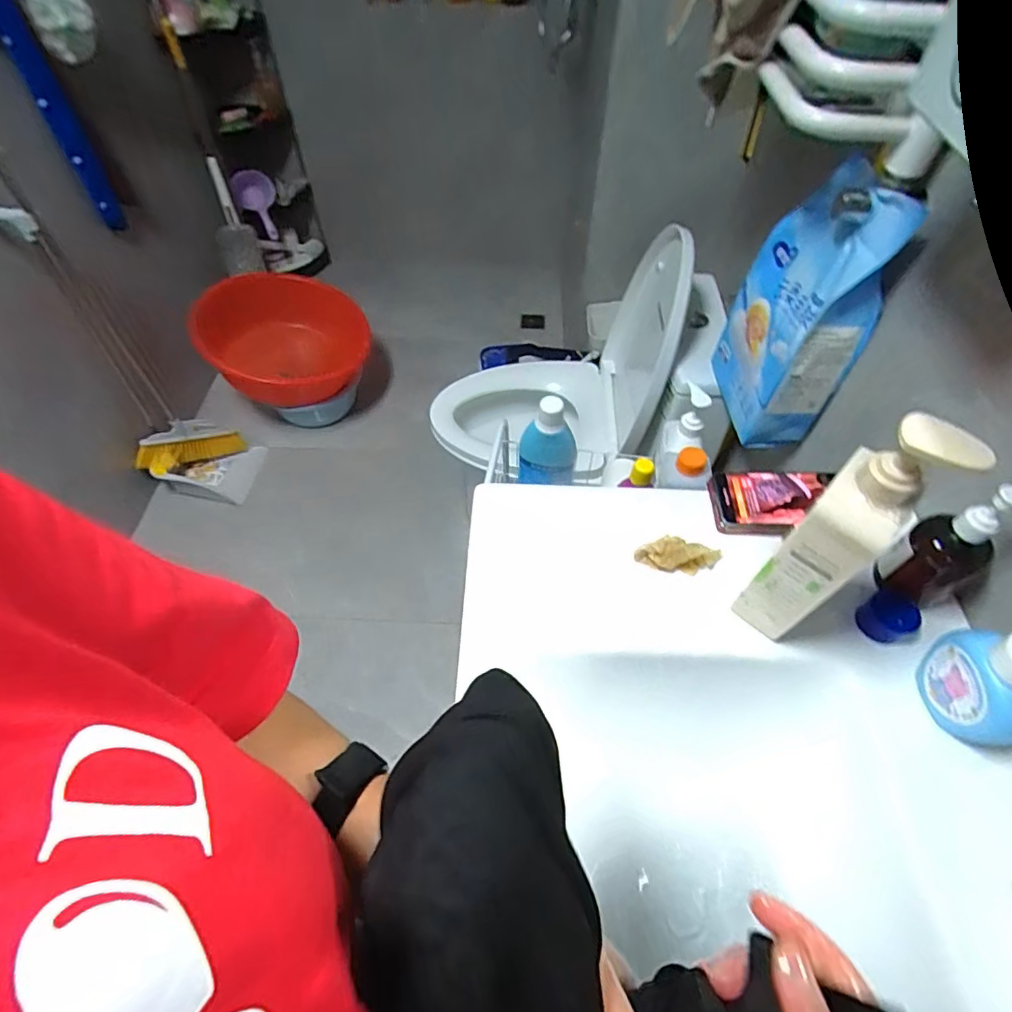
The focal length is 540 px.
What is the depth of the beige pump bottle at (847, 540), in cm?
44.6
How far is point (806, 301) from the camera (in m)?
0.731
